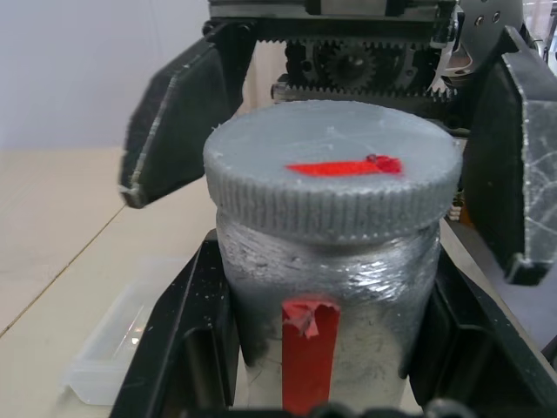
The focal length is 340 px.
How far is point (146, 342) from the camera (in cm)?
5.8
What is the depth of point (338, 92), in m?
0.109
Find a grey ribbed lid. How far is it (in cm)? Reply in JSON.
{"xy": [300, 130], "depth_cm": 6.7}
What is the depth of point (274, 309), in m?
0.061
